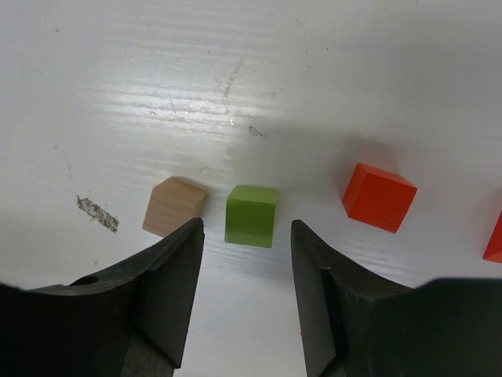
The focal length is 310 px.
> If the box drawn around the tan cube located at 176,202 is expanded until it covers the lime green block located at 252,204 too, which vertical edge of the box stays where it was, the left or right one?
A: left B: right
A: left
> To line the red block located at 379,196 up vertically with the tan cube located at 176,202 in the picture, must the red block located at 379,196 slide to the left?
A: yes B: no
A: yes
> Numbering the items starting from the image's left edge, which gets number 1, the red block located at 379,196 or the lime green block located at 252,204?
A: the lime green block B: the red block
A: the lime green block
